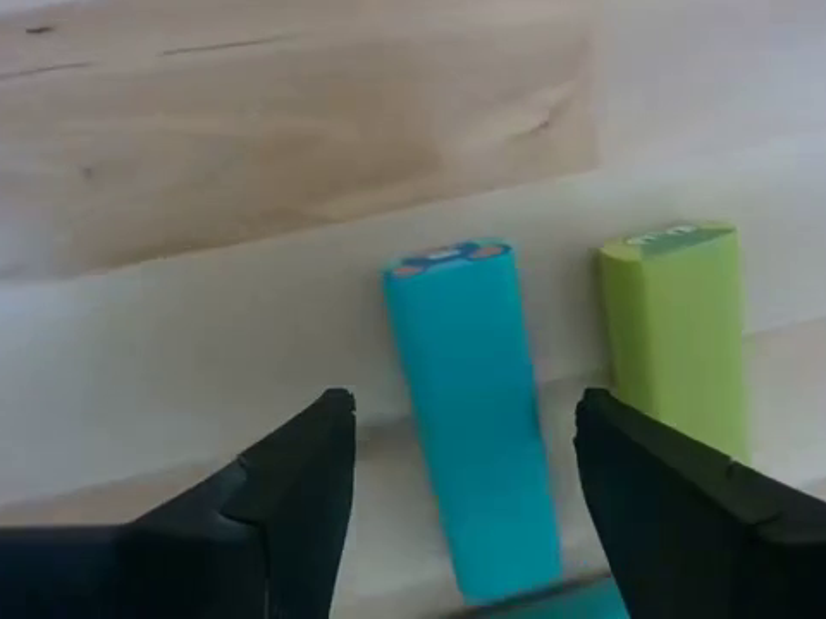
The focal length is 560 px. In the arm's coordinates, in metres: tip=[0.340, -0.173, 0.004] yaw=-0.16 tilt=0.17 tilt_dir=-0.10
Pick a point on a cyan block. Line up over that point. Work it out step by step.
Cyan block: pixel (474, 413)
Going straight down, the gripper lands at: (467, 412)
Gap right in the picture ≈ 0.000 m
Gap up in the picture ≈ 0.001 m
Picture right, in the arm's axes = (cos(yaw), sin(yaw)) = (cos(-0.16), sin(-0.16)) = (0.987, -0.159)
Picture up, in the arm's axes = (-sin(yaw), cos(yaw)) = (0.159, 0.987)
Move = gap right · picture right + gap up · picture up = 0.000 · (0.987, -0.159) + 0.001 · (0.159, 0.987) = (0.000, 0.001) m
Target = tip + move = (0.340, -0.173) + (0.000, 0.001) = (0.340, -0.172) m
Length of the move = √(0.000² + 0.001²) = 0.001 m
Lined up before moving (within 0.02 m)? 0.001 < 0.02, so yes
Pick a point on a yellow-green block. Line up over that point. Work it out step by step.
Yellow-green block: pixel (678, 336)
Going straight down, the gripper lands at: (467, 412)
Gap right in the picture ≈ 0.043 m
Gap up in the picture ≈ 0.013 m
Picture right, in the arm's axes = (cos(yaw), sin(yaw)) = (cos(-0.16), sin(-0.16)) = (0.987, -0.159)
Picture up, in the arm's axes = (-sin(yaw), cos(yaw)) = (0.159, 0.987)
Move = gap right · picture right + gap up · picture up = 0.043 · (0.987, -0.159) + 0.013 · (0.159, 0.987) = (0.045, 0.006) m
Target = tip + move = (0.340, -0.173) + (0.045, 0.006) = (0.385, -0.167) m
Length of the move = √(0.045² + 0.006²) = 0.045 m
Lined up before moving (within 0.02 m)? 0.045 ≥ 0.02, so no
